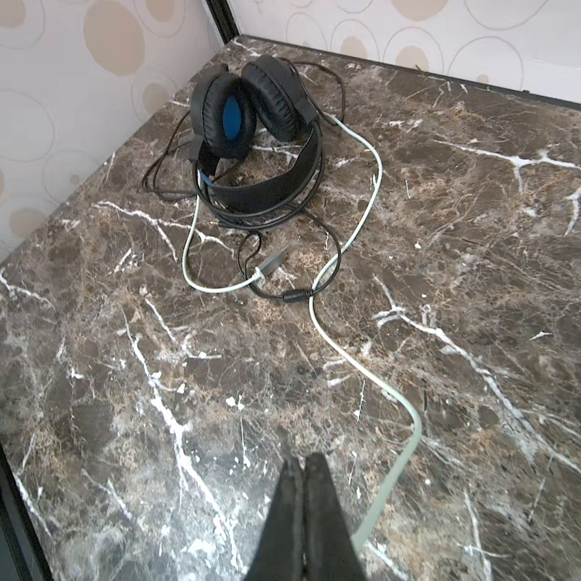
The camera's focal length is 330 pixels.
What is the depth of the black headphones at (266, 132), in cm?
44.2
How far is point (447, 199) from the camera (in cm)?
37.1
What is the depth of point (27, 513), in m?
0.343
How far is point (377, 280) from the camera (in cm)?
35.0
